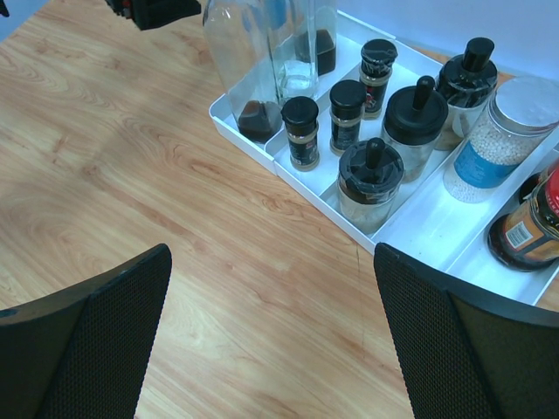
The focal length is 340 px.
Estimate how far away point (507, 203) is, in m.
0.404
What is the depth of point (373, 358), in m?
0.362
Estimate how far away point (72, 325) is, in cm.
7.8
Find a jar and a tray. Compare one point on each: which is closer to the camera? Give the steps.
Jar: at (519, 117), depth: about 28.3 cm
Tray: at (439, 230), depth: about 40.3 cm
Depths: 28.3 < 40.3
Closer: jar
